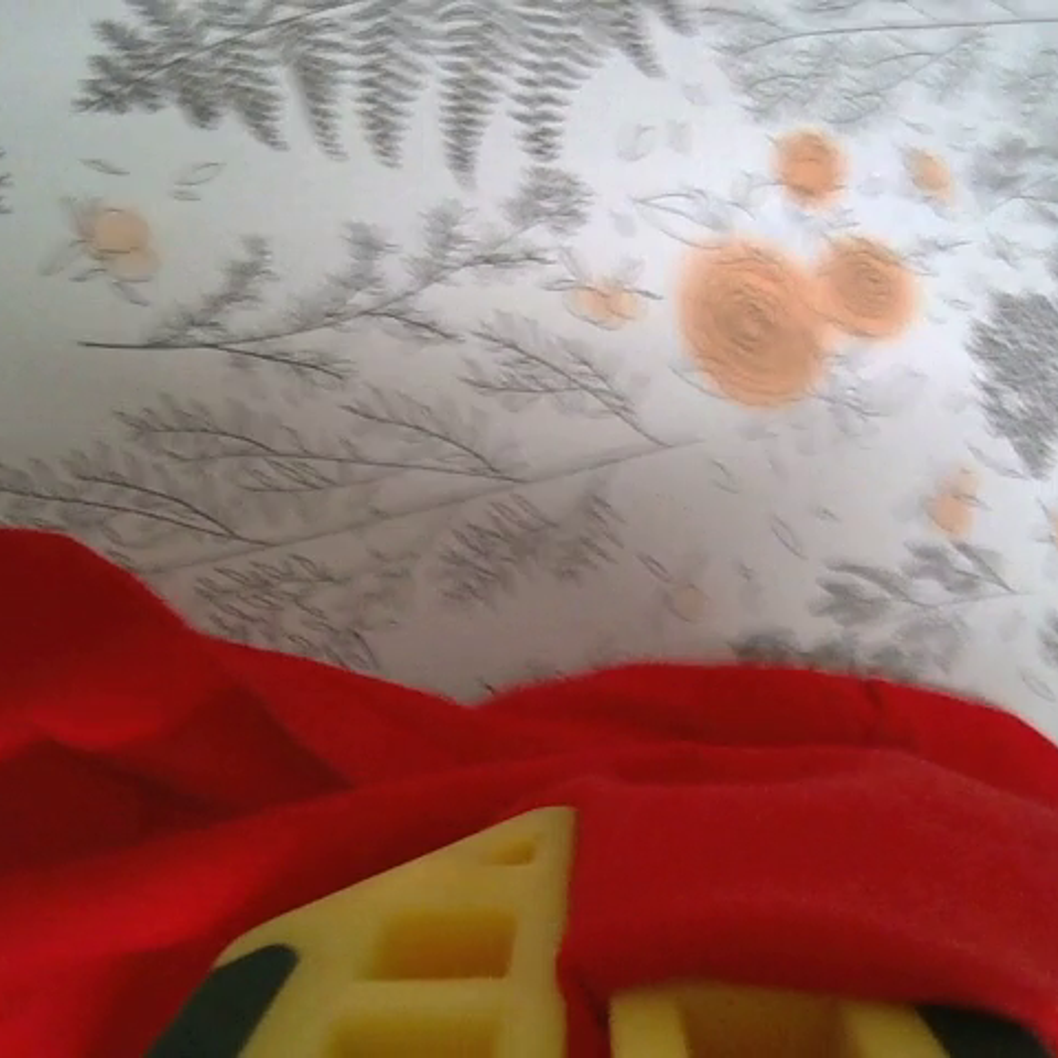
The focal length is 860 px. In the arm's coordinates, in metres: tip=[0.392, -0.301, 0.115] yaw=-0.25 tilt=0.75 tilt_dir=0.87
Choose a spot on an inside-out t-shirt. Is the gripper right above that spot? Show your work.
Inside-out t-shirt: at (847, 884)
Going straight down, the gripper lands at: (451, 798)
Gap right in the image ≈ 0.012 m
Gap up in the image ≈ 0.000 m
Image right, in the arm's axes = (cos(yaw), sin(yaw)) = (cos(-0.25), sin(-0.25)) = (0.969, -0.247)
Image up, in the arm's axes = (-sin(yaw), cos(yaw)) = (0.247, 0.969)
Move = gap right × image right + gap up × image up = 0.012 × (0.969, -0.247) + 0.000 × (0.247, 0.969) = (0.012, -0.003) m
New position = tip + move = (0.392, -0.301) + (0.012, -0.003) = (0.404, -0.304) m
Length of the move = √(0.012² + (-0.003)²) = 0.012 m
Lined up (within 0.02 m)? 0.012 < 0.02, so yes
